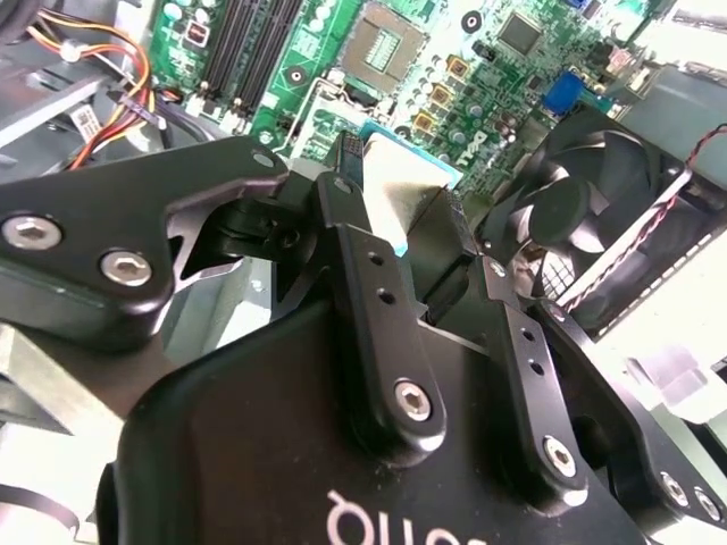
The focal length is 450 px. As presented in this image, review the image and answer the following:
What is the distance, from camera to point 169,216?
0.266 ft

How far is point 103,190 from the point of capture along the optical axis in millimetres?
77

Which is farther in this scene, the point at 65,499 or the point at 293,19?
the point at 65,499

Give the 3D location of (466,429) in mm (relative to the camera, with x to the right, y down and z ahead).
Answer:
(18, 27, 77)

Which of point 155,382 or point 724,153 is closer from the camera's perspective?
point 155,382

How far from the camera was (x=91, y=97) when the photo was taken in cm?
24.9

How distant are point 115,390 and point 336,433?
0.032 m

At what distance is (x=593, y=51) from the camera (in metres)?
0.266

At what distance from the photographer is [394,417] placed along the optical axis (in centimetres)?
6.3

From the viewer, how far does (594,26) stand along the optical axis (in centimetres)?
25.9

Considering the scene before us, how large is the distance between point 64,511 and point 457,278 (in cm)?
44.5

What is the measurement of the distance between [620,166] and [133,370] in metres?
0.210

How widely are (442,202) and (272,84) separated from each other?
168 mm

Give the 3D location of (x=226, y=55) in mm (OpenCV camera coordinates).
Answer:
(-77, -123, 255)

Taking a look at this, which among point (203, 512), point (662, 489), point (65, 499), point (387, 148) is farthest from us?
point (65, 499)

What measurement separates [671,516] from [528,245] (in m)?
0.174

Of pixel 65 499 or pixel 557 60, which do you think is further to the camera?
pixel 65 499

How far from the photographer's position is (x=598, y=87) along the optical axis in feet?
0.876

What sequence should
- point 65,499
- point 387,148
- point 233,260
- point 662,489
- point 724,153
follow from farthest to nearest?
point 65,499, point 724,153, point 387,148, point 233,260, point 662,489

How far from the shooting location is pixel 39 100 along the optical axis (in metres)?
0.201

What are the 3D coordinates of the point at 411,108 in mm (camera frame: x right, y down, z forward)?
(32, -101, 280)

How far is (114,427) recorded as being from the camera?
61 mm
